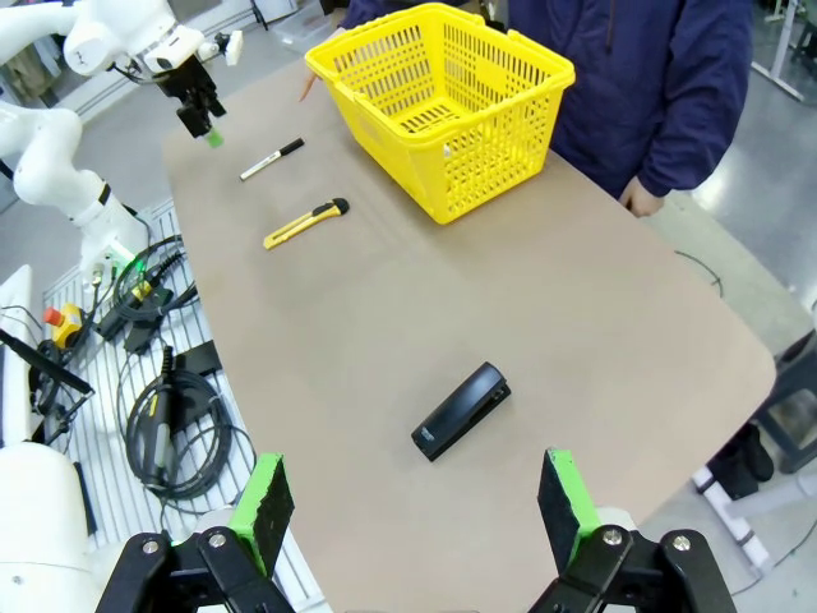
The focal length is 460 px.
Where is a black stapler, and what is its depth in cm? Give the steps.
Position in the image: (461, 409)
Opposite edges: (418, 449), (501, 375)
Span in the image = √((501 − 418)² + (449 − 375)²) = 111 px
Physical span ≈ 11.3 cm
Distance = focal length × physical span ÷ span in the image = 460 × 11.3 ÷ 111 = 46.8 cm
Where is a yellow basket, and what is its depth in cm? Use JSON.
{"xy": [448, 102], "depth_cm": 78.6}
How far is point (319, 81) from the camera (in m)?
0.948
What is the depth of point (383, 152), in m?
0.644
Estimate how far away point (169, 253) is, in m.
0.941
